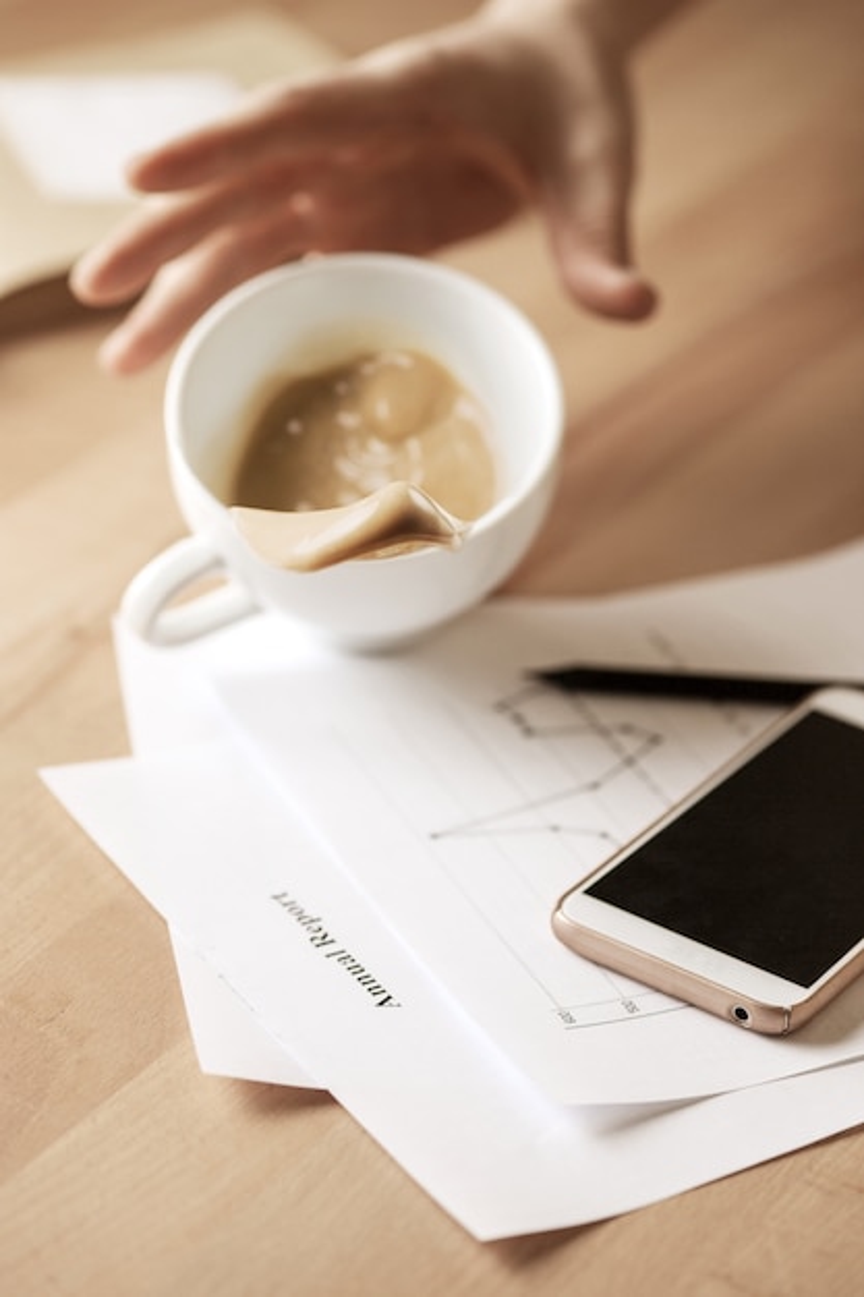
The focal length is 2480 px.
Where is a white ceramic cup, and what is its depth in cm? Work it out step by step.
Pixel: (320, 340)
Opposite edges: (137, 630), (514, 307)
Span in the image = √((514 − 137)² + (630 − 307)²) = 496 px
Actual span ≈ 11.7 cm
Distance from the camera = focal length × actual span ÷ span in the image = 2480 × 11.7 ÷ 496 = 58.5 cm
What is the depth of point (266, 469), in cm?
58.5
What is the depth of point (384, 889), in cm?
54.0
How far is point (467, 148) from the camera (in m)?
0.699
